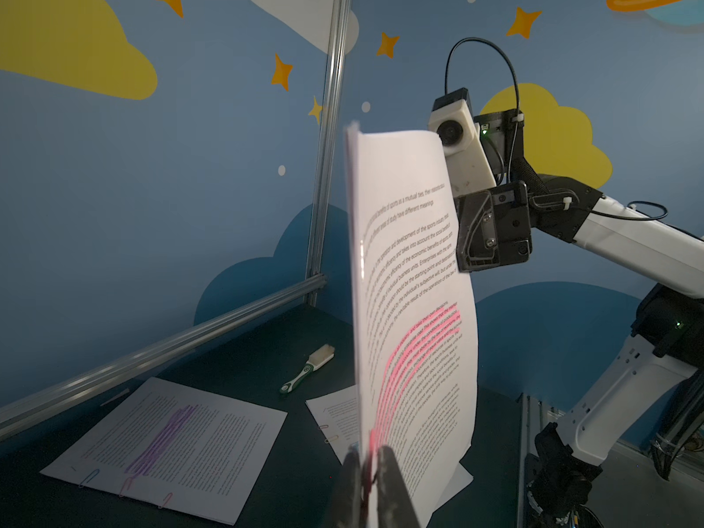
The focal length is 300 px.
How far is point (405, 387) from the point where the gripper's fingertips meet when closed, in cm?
7.8

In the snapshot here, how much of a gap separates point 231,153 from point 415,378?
613 millimetres

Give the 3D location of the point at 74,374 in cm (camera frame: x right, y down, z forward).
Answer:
(-46.0, 17.2, 50.6)

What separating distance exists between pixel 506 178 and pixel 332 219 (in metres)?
0.652

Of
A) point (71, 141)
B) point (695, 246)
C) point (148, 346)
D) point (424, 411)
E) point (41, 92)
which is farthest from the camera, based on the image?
point (148, 346)

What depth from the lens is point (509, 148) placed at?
317 millimetres

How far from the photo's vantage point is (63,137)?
42.9 cm

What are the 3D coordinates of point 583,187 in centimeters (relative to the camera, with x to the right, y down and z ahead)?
(25.6, -7.8, 31.9)

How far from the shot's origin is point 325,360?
733 mm

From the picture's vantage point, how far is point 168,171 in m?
0.550

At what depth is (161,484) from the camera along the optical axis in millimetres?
438

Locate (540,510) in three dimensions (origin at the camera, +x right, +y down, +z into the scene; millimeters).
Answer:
(325, 393, 459)

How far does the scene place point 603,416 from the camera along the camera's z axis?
1.319ft

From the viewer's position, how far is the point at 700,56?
512mm

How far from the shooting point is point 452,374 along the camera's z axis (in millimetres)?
218

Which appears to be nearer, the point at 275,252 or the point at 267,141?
the point at 267,141

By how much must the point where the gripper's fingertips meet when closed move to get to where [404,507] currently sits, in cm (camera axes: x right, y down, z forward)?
(0.7, -0.4, -2.6)

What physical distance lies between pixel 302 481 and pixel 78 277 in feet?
1.521

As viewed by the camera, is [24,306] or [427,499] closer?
[427,499]

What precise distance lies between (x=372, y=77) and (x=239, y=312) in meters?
0.650

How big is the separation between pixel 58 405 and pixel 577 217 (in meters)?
0.745

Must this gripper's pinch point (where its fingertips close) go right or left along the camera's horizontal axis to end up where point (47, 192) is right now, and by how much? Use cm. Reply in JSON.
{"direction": "left", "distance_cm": 41.1}

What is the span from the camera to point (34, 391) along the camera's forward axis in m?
0.468

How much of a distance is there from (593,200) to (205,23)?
2.068 feet

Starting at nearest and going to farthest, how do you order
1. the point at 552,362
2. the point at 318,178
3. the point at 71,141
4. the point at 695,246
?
the point at 695,246 → the point at 71,141 → the point at 552,362 → the point at 318,178

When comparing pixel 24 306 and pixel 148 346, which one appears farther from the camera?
pixel 148 346

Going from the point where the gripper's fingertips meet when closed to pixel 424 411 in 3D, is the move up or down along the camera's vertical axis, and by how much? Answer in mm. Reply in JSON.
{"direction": "down", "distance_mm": 36}
